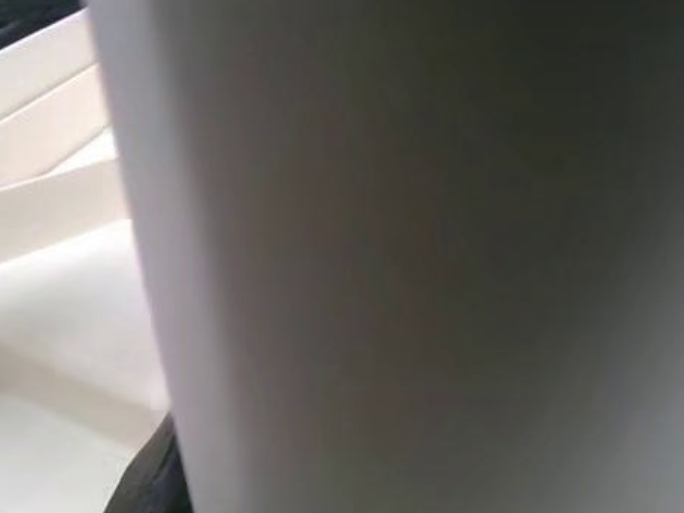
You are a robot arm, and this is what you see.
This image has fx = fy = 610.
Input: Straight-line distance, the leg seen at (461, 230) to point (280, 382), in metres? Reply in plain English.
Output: Close to 0.021 metres.
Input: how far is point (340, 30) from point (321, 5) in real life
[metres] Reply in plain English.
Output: I get 0.002 metres.
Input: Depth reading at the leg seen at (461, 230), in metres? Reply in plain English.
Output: Looks like 0.044 metres.
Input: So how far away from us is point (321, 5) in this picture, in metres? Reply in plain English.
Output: About 0.041 metres.
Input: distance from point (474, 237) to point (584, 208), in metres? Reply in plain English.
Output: Somewhere around 0.008 metres.
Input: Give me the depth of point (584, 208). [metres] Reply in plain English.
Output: 0.043 metres.
